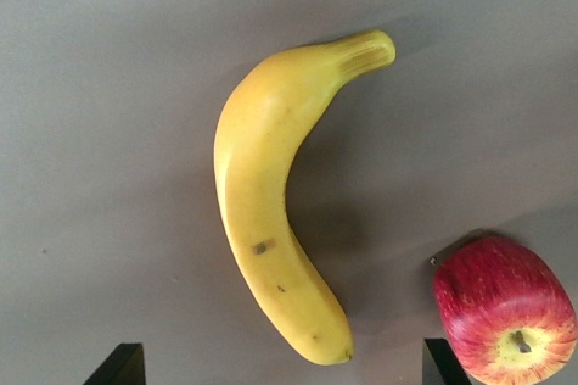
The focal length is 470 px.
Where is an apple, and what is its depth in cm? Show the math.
Location: (509, 317)
Endpoints: (470, 242), (539, 381)
Apparent size = sqrt((539 - 470)^2 + (381 - 242)^2) = 155 px
True size ≈ 6.8 cm
Distance = focal length * true size / apparent size = 470 * 6.8 / 155 = 20.6 cm
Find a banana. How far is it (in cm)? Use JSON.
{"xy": [284, 95], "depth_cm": 17.0}
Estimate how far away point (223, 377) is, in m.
0.287
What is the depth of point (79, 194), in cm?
23.3
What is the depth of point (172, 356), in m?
0.280
